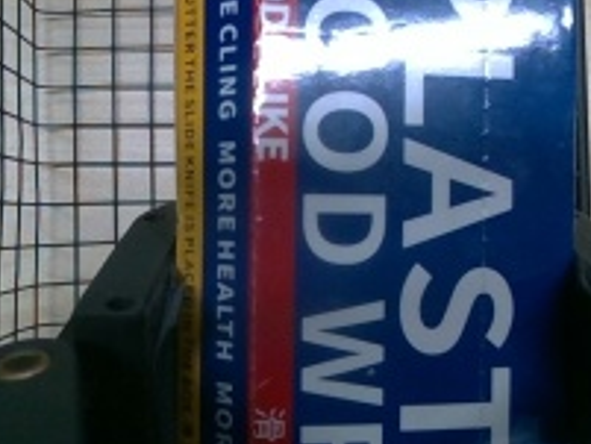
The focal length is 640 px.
Question: Camera distance of the spot at pixel (377,145)? Measure in m. No need to be exact. Digits only.
Answer: 0.08

Question: Compute the depth of the box at (407,148) in camera coordinates. Measure in m. No need to be exact. Digits only.
Answer: 0.08

Question: Distance of the spot at pixel (339,130) from the lens? Measure in m. No need to be exact. Digits only.
Answer: 0.07

Question: How far away does the spot at pixel (230,295) sit from the point where this was shot? Measure in m. No need to be exact. Digits only.
Answer: 0.08

